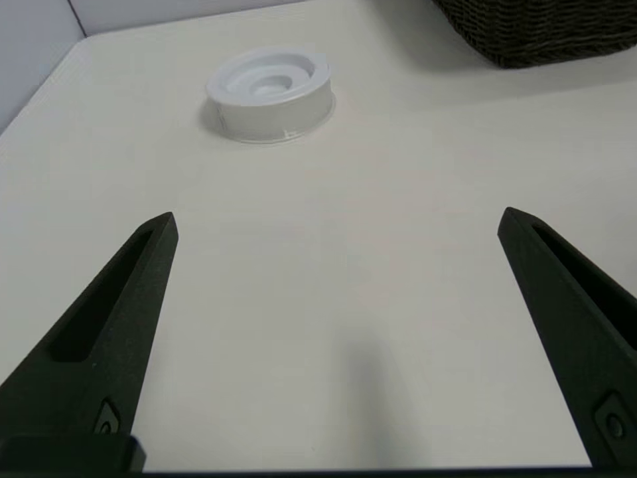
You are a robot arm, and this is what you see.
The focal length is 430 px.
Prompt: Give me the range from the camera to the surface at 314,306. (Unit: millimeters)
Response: 220 millimeters.

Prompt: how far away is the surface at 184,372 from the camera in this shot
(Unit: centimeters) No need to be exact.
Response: 20 centimeters.

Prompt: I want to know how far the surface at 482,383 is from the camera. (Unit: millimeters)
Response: 181 millimeters.

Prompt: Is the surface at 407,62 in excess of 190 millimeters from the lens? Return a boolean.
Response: True

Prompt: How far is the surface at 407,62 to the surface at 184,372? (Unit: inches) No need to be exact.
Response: 14 inches.

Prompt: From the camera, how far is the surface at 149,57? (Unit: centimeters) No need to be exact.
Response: 50 centimeters.

